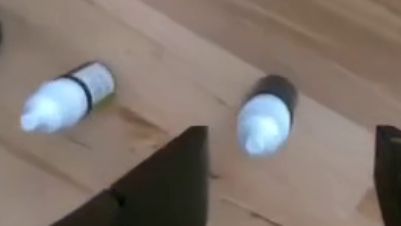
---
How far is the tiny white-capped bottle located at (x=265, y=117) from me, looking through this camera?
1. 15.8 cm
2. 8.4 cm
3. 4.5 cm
1

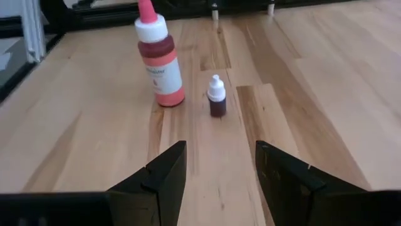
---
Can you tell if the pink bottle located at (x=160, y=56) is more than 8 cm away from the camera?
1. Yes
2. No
1

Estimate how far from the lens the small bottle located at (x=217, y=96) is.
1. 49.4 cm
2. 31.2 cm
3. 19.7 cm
3

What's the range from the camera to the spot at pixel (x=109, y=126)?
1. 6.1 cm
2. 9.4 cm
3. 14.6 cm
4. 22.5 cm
4

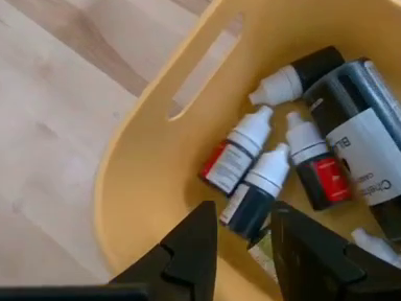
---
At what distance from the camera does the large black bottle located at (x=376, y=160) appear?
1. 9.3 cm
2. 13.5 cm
2

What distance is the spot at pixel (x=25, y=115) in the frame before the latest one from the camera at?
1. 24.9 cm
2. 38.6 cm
1

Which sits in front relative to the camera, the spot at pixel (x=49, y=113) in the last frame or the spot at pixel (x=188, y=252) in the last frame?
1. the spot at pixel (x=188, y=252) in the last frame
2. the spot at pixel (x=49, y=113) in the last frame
1

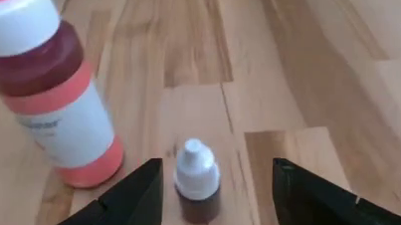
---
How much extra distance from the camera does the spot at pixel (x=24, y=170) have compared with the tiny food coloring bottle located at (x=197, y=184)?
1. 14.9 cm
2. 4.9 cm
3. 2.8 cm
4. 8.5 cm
2

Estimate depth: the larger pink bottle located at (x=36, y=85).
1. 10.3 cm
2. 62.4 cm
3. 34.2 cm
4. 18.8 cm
1

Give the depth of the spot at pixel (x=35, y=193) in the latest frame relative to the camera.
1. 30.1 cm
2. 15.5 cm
2

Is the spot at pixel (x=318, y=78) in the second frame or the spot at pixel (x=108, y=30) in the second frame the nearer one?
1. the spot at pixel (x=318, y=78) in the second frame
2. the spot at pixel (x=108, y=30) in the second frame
1

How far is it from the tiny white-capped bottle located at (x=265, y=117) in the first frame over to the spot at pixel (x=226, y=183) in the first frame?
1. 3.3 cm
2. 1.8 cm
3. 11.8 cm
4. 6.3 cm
4

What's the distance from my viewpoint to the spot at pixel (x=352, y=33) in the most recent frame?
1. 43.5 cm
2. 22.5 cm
2

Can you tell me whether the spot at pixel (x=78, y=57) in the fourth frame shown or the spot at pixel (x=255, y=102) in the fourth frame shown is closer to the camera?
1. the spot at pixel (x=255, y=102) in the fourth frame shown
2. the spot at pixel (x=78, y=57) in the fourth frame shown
2

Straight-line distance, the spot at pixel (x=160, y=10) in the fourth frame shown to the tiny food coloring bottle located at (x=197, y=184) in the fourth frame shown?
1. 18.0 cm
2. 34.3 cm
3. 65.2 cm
1

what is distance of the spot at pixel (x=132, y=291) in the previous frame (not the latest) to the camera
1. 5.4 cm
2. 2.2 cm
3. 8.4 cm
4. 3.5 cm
4

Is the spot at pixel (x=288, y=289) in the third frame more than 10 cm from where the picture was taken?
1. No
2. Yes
1

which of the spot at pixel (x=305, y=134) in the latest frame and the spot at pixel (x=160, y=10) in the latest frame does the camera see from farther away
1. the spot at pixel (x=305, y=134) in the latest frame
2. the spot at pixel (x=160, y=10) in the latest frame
2

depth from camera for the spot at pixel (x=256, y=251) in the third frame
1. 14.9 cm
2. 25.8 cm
1

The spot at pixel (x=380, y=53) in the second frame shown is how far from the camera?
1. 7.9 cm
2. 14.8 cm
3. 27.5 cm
3

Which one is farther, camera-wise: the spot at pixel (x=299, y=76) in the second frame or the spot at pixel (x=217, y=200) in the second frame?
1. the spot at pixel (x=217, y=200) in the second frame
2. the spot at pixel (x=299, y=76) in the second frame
2

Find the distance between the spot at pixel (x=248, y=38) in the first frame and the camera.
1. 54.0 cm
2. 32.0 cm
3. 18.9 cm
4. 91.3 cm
3

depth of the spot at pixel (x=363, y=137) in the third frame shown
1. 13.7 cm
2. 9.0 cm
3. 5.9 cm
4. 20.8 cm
1

